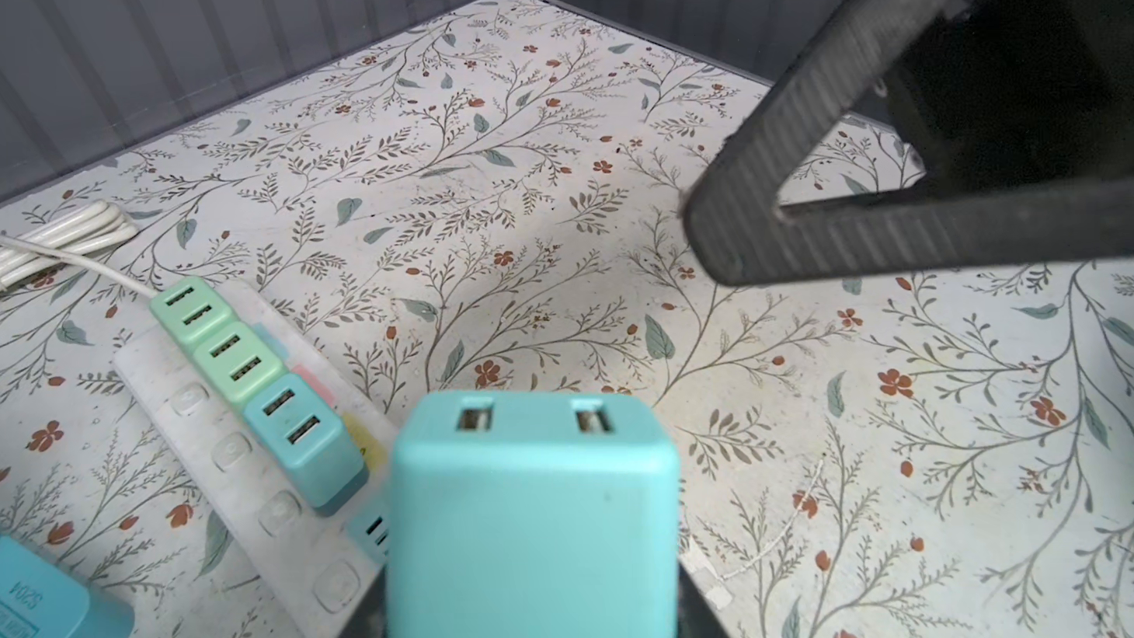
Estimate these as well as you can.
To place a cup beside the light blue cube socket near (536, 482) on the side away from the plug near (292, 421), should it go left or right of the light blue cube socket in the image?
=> right
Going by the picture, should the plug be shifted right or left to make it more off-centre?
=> left
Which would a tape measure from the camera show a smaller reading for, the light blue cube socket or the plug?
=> the light blue cube socket
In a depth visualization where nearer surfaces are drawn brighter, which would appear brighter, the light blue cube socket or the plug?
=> the light blue cube socket
